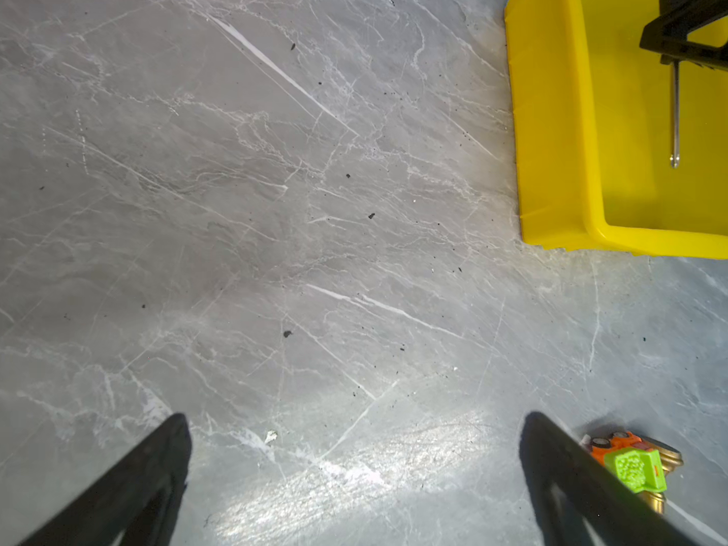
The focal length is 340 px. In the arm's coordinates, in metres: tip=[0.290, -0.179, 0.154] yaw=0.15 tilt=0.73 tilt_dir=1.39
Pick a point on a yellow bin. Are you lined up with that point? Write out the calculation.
Yellow bin: at (578, 120)
Where the gripper would land if lowered straight down: (304, 367)
Offset right in the picture ≈ 0.178 m
Offset up in the picture ≈ 0.156 m
Picture right, in the arm's axes = (cos(yaw), sin(yaw)) = (cos(0.15), sin(0.15)) = (0.989, 0.149)
Picture up, in the arm's axes = (-sin(yaw), cos(yaw)) = (-0.149, 0.989)
Move = offset right × picture right + offset up × picture up = 0.178 × (0.989, 0.149) + 0.156 × (-0.149, 0.989) = (0.153, 0.181) m
Target = tip + move = (0.290, -0.179) + (0.153, 0.181) = (0.443, 0.002) m
Distance to move = √(0.153² + 0.181²) = 0.237 m
Lined up (within 0.02 m)? 0.237 ≥ 0.02, so no
